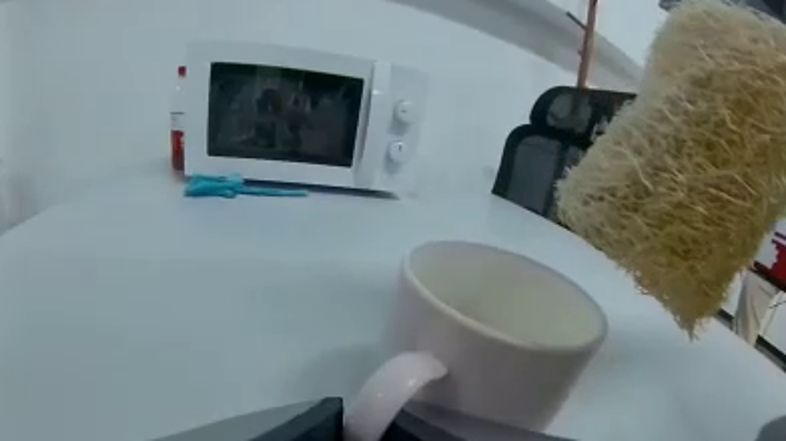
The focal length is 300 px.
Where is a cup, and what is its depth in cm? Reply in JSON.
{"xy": [494, 335], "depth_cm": 8.5}
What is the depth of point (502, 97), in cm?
101.2
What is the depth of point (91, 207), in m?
0.362
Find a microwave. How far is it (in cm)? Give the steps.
Location: (269, 113)
Edge pixels: (293, 184), (307, 50)
Span in pixels = √((307 - 293)² + (184 - 50)²) = 135 px
True span ≈ 23.8 cm
Distance = focal length × true span / span in pixels = 300 × 23.8 / 135 = 52.9 cm
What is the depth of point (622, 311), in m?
0.296
